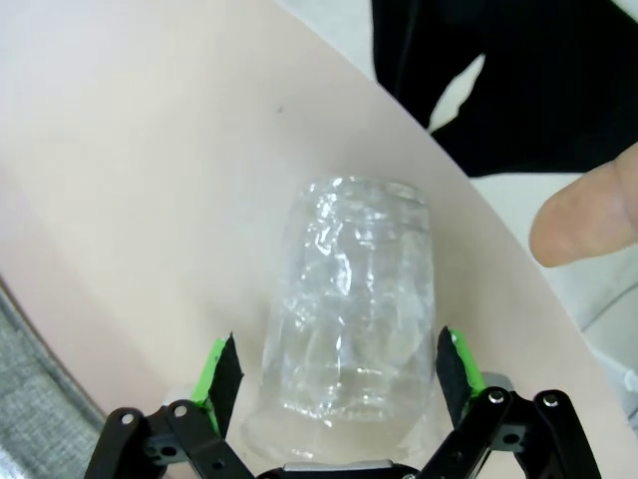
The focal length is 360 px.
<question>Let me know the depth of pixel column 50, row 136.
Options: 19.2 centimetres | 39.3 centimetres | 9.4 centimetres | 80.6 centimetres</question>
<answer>19.2 centimetres</answer>
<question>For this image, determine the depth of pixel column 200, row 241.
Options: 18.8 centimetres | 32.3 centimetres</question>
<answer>18.8 centimetres</answer>
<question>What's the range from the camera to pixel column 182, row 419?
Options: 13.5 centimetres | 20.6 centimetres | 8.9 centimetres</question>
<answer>8.9 centimetres</answer>
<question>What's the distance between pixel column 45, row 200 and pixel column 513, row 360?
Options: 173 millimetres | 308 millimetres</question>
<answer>308 millimetres</answer>
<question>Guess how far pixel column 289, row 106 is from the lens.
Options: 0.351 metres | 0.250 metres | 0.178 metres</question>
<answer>0.178 metres</answer>
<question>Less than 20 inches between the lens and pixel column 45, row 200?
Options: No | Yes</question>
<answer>Yes</answer>
